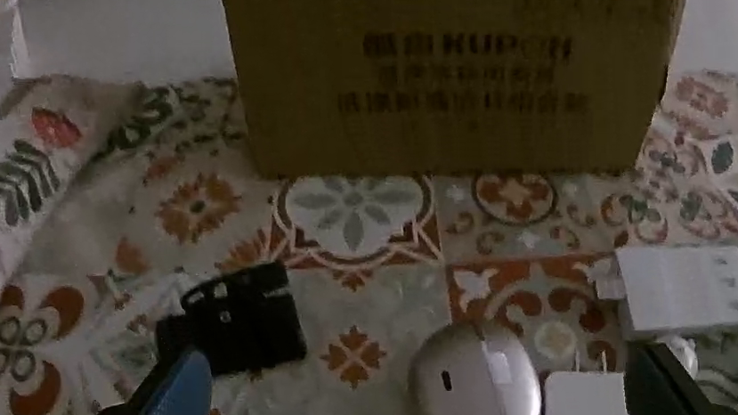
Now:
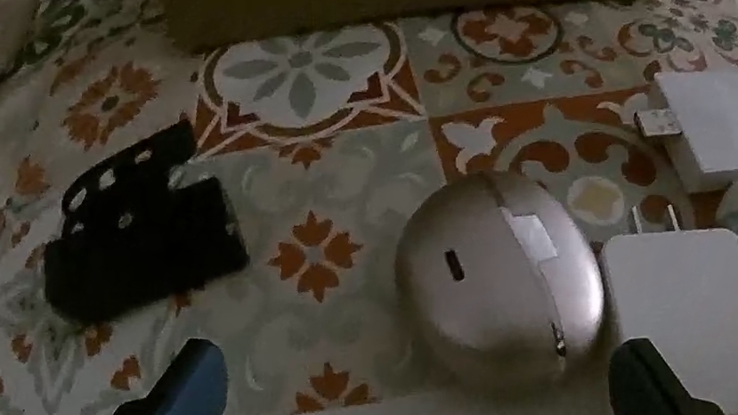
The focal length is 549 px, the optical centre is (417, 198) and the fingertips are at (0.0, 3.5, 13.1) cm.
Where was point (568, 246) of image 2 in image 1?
[521, 376]
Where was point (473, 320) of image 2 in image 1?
out of view
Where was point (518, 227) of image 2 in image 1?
[490, 359]
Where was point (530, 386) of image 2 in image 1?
out of view
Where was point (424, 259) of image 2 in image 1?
[428, 372]
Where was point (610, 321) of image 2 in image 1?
out of view
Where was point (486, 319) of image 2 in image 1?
out of view
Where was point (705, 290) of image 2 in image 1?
out of view
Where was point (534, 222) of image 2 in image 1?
[502, 357]
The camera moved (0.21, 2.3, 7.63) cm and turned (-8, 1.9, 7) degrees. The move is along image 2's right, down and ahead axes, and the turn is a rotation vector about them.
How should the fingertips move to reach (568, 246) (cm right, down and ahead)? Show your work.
In image 1: (521, 376)
Lens distortion: too large to triangulate
Depth by eye: about 13.2 cm
Right of the camera = (x - centre x) * depth / focal length = (568 - 417) * 13.2 / 549 = 3.6 cm
Down from the camera = (y - centre y) * depth / focal length = (246 - 198) * 13.2 / 549 = 1.2 cm
From the fingertips = (right, down, depth) - fingertips = (3.6, 1.2, 13.2) - (0.0, 3.5, 13.1) = (3.6, -2.3, 0.1) cm
Is that point where the fingertips would close? no
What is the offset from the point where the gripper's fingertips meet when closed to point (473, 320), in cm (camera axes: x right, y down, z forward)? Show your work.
In image 1: out of view, so can't triangulate
Depth by eye: about 12.4 cm
Right of the camera = (x - centre x) * depth / focal length = (473 - 417) * 12.4 / 549 = 1.3 cm
Down from the camera = (y - centre y) * depth / focal length = (320 - 198) * 12.4 / 549 = 2.8 cm
From the fingertips = (right, down, depth) - fingertips = (1.3, 2.8, 12.4) - (0.0, 3.5, 13.1) = (1.3, -0.7, -0.7) cm
Is that point where the fingertips would close? yes
